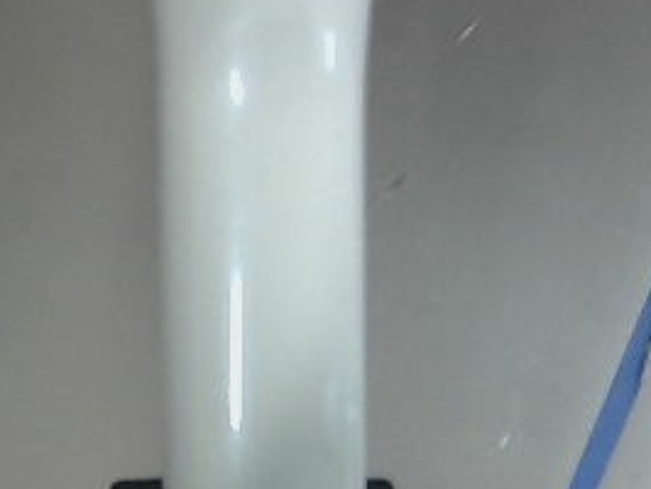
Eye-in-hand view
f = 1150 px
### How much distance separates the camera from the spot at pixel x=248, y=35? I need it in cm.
12.9 cm

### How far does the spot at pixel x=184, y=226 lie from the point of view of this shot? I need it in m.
0.133 m

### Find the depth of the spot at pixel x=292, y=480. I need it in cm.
13.2 cm

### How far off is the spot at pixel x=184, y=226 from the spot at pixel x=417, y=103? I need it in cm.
18.5 cm

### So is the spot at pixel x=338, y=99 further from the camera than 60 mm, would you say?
Yep

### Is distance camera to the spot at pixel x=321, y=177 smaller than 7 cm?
Nope

